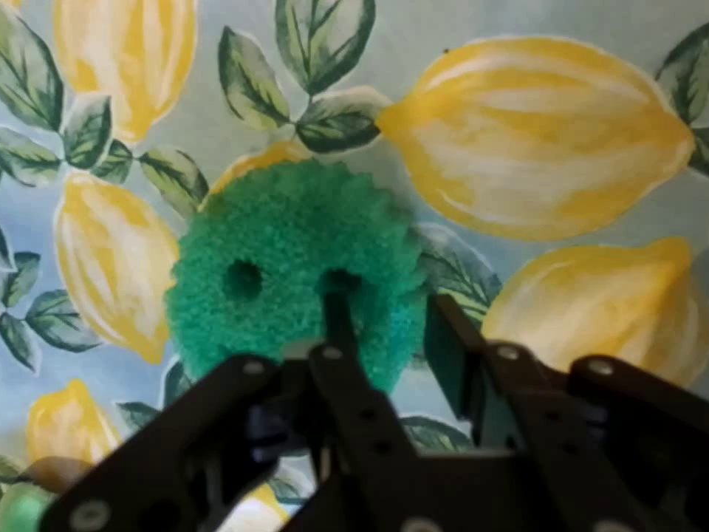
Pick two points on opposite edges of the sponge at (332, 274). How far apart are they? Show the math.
True size ≈ 9.2 cm
Endpoints: (174, 265), (429, 280)
Apparent size = sqrt((429 - 174)^2 + (280 - 265)^2) = 255 px
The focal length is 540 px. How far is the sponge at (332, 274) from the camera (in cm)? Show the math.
Distance from the camera = focal length * true size / apparent size = 540 * 9.2 / 255 = 19.5 cm
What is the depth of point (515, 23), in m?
0.178
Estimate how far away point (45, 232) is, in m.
0.261
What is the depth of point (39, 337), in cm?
28.0
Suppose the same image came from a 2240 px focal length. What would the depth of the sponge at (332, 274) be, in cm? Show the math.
Distance from the camera = focal length * true size / apparent size = 2240 * 9.2 / 255 = 80.8 cm
